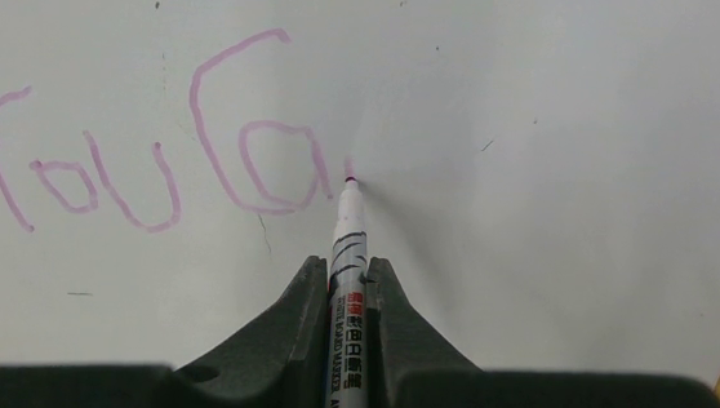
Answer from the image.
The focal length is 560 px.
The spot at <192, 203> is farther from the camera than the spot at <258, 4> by 0.041 meters.
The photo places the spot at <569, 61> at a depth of 0.165 meters.
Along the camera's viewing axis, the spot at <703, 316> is 0.212 meters out.
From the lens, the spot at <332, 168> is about 0.193 meters away.
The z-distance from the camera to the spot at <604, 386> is 0.034 meters.
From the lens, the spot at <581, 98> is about 0.170 meters away.
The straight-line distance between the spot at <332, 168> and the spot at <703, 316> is 0.156 meters.
